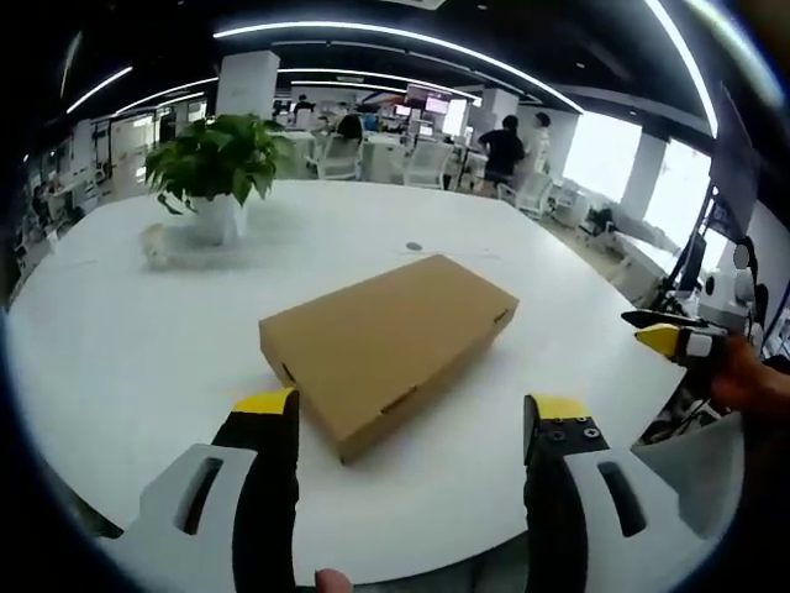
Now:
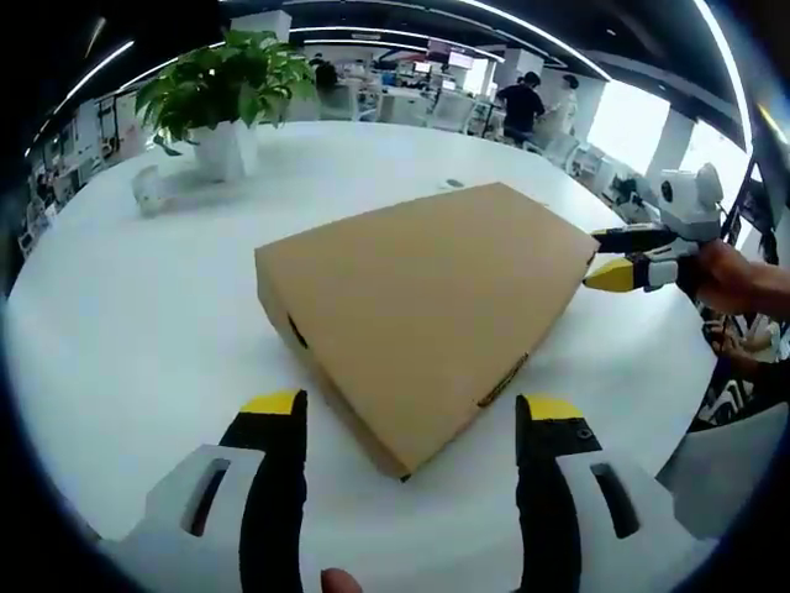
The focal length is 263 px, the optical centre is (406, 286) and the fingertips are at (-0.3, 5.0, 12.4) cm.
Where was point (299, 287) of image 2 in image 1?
[289, 347]
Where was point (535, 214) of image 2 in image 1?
[466, 283]
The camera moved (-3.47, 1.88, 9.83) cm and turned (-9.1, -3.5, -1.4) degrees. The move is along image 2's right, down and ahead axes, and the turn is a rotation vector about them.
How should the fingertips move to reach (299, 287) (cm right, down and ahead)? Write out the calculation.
Match in image 1: (289, 347)
Lens distortion: too large to triangulate
Depth by eye ≈ 13.5 cm
Right of the camera ≈ -5.8 cm
Down from the camera ≈ 0.0 cm
Offset = (right, down, depth) - fingertips = (-5.8, 0.0, 13.5) - (-0.3, 5.0, 12.4) = (-5.5, -5.0, 1.1) cm
If I closed now, would that point be between the fingertips? no
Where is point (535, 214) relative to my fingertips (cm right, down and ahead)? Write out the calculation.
Match in image 1: (466, 283)
Lens distortion: too large to triangulate
Depth by eye ≈ 24.5 cm
Right of the camera ≈ 13.5 cm
Down from the camera ≈ -7.6 cm
Offset = (right, down, depth) - fingertips = (13.5, -7.6, 24.5) - (-0.3, 5.0, 12.4) = (13.8, -12.6, 12.1) cm
If I closed now, would that point be between the fingertips? no
